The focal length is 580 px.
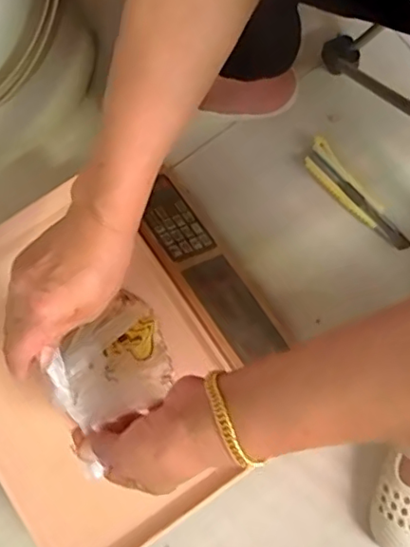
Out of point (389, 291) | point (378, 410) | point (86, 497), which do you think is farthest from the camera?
point (389, 291)

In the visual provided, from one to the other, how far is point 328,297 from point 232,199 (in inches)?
6.53

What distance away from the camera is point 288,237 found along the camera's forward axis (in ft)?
2.30

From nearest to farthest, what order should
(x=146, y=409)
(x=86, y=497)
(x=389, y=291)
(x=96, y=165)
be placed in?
(x=96, y=165), (x=146, y=409), (x=86, y=497), (x=389, y=291)

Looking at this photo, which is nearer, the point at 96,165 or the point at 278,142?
the point at 96,165

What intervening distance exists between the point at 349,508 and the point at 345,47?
21.51 inches

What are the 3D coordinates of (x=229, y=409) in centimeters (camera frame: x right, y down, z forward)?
(1.5, 8.2, 35.9)

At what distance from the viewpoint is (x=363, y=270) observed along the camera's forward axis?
2.263ft

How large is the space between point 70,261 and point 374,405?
22.0 centimetres

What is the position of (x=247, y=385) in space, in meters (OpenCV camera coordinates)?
(0.026, 0.067, 0.357)

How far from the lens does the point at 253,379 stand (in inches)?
13.99

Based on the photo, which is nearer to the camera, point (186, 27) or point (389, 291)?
point (186, 27)

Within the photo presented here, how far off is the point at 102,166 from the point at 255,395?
0.591 feet

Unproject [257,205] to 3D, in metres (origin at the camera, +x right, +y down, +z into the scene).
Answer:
(0.065, -0.084, 0.710)

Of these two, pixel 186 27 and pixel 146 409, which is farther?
pixel 146 409

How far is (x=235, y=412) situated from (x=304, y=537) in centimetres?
37.0

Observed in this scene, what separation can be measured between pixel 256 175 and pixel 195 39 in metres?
0.38

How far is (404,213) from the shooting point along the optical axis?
68.9 cm

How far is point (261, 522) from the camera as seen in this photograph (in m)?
0.65

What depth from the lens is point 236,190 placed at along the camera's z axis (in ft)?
2.35

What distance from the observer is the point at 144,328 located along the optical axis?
0.55m

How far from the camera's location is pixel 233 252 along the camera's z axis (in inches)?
27.47

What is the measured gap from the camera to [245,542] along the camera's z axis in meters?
0.65
